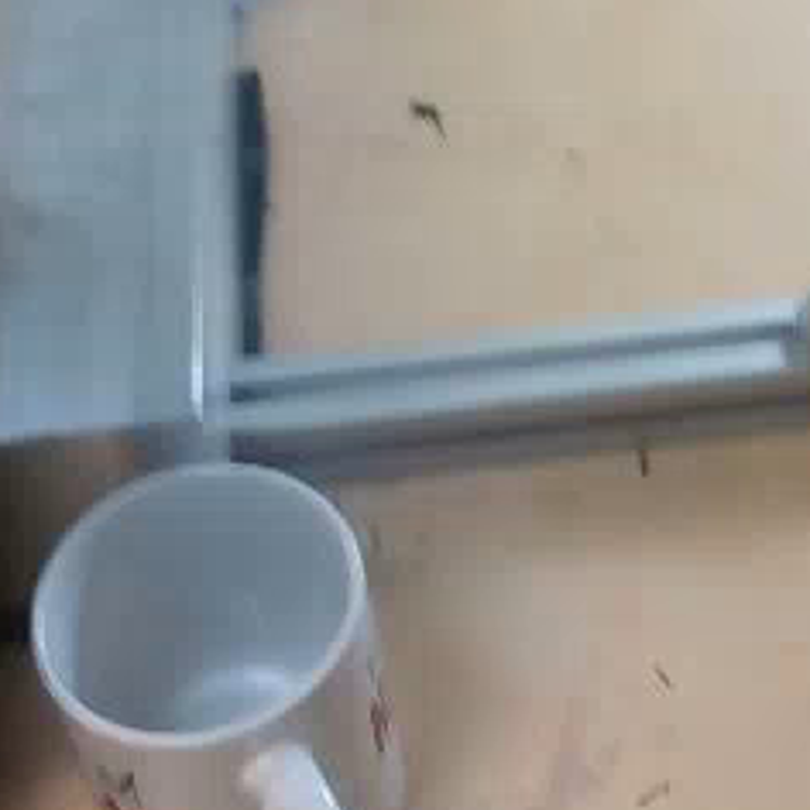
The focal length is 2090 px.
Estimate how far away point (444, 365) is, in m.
0.64
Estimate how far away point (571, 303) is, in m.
0.70
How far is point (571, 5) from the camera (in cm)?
81.6
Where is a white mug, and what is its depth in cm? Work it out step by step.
Location: (207, 633)
Opposite edges: (87, 775), (389, 712)
Span in the image = √((389 - 87)² + (775 - 712)²) = 309 px
True span ≈ 7.6 cm
Depth = focal length × true span / span in the image = 2090 × 7.6 / 309 = 51.4 cm
